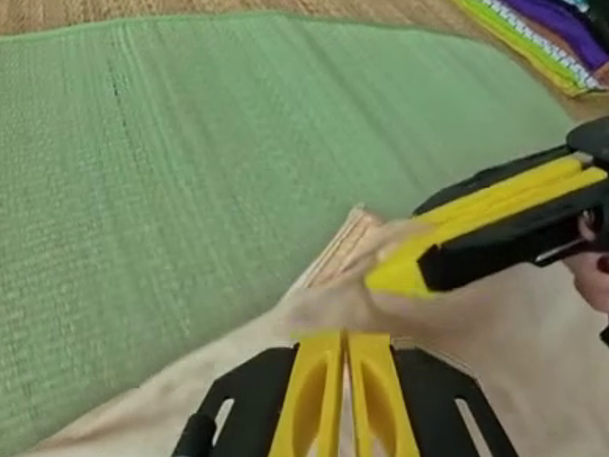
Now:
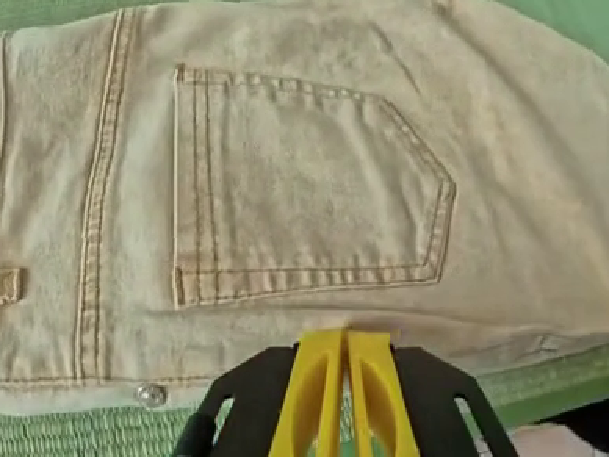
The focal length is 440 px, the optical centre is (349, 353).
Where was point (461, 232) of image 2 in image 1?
out of view
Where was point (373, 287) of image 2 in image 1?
out of view
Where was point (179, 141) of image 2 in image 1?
out of view
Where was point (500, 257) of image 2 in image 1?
out of view
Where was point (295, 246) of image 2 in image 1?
out of view
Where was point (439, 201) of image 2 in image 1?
out of view
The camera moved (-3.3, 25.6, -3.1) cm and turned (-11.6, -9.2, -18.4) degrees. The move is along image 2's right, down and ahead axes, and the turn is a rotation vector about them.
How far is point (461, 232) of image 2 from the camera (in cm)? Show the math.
Match in image 1: out of view, so can't triangulate
Depth ≈ 34.7 cm
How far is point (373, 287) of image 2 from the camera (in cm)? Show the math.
Match in image 1: out of view, so can't triangulate
Depth ≈ 31.3 cm
